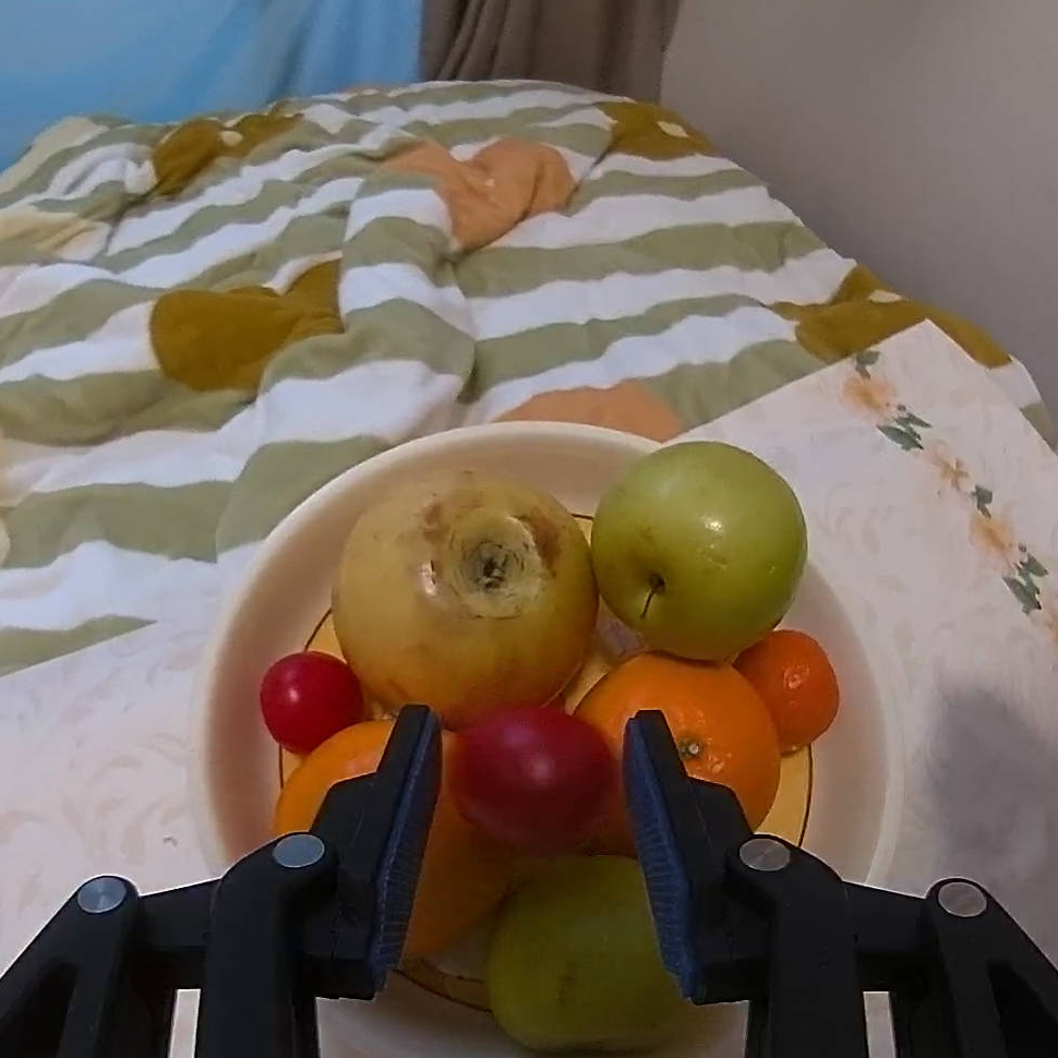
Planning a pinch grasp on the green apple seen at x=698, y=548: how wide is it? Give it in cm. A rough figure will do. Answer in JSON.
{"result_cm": 5}
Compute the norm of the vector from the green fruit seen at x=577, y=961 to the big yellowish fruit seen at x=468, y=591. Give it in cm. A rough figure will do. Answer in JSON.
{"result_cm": 9}
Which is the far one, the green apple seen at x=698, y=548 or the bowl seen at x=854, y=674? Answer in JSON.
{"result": "bowl"}
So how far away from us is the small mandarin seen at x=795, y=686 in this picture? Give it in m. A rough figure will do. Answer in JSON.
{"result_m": 0.18}
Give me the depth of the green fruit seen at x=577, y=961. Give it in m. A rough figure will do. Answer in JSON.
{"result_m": 0.12}
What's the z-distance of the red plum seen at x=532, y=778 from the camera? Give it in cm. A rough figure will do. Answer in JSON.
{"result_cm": 12}
